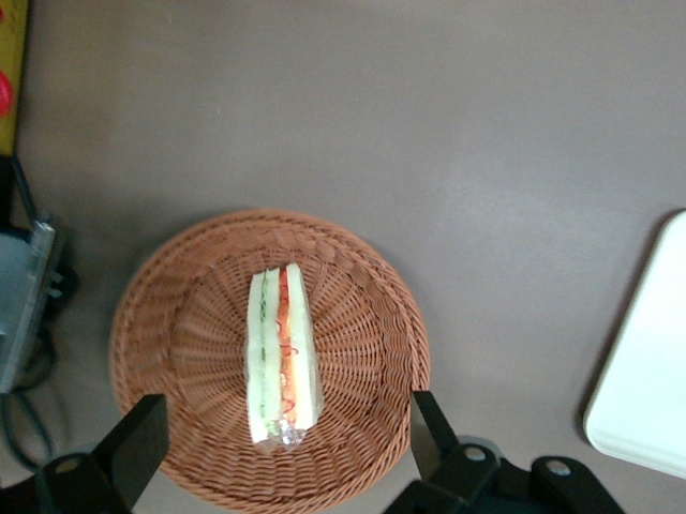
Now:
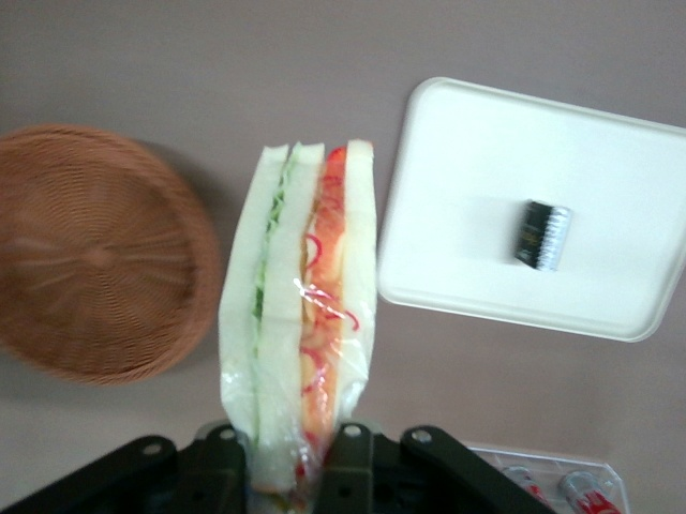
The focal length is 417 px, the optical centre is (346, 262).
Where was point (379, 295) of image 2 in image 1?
[580, 437]
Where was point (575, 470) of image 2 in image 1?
out of view
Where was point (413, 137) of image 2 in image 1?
[654, 266]
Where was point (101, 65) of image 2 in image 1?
[324, 144]
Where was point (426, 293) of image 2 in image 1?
[636, 444]
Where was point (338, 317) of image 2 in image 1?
out of view
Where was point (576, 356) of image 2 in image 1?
out of view
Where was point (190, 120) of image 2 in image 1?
[408, 214]
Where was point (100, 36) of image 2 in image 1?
[331, 114]
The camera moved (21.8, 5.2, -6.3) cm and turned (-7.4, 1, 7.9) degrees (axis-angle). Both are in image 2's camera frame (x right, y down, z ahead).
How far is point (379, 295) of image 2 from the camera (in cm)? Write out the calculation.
Same point in image 1: (580, 437)
Lens distortion: small
Corrected for the turn = (580, 437) rotated by (7.4, -1, -7.9) degrees = (579, 344)
Disparity in x = 579 - 379 = 200 px
Pixels from centre = 579 - 346 = 233 px
Depth = (focal length * move right - pixels from centre * move ahead) / disparity = (417 * 21.8 - 233 * (-6.3)) / 200 = (9090.6 - (-1467.9)) / 200 = 10558.5 / 200 = 52.8 cm
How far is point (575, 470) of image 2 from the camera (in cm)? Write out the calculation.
Same point in image 1: out of view, so can't triangulate
Depth ≈ 59.5 cm
